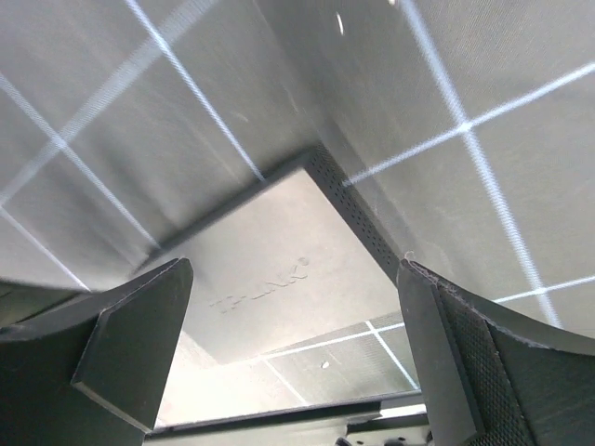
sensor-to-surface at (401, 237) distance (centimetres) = 20.6
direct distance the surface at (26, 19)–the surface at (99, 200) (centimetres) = 10.8
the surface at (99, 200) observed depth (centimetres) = 24.8
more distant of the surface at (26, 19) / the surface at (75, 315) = surface at (26, 19)
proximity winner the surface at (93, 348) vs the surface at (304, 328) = surface at (93, 348)
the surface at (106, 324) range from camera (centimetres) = 8.3
